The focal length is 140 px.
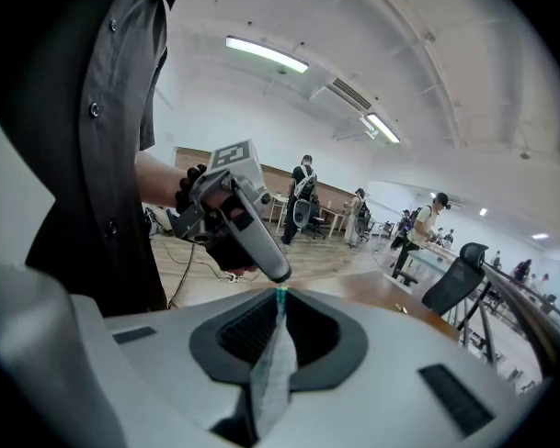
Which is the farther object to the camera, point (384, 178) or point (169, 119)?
point (384, 178)

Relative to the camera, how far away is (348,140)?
3.382 meters

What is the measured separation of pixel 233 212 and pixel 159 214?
2.216 m

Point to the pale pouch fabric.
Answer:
[273, 364]

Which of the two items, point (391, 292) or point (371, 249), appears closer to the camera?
point (391, 292)

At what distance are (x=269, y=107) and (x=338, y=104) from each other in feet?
5.152

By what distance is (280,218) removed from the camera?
3239 mm

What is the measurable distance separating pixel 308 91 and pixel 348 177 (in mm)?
2613

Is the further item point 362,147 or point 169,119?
point 362,147

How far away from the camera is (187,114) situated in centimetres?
209.1

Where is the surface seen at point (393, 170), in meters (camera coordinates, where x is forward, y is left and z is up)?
(3.255, -3.364, 1.572)

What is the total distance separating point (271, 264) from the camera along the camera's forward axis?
124 mm

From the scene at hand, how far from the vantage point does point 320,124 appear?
3.013m

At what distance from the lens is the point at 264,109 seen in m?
2.548

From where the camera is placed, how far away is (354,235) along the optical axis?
3.390m

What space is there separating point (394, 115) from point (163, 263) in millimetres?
4816

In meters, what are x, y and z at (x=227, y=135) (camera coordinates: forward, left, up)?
(2.556, 1.135, 1.901)

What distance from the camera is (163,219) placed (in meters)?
1.634
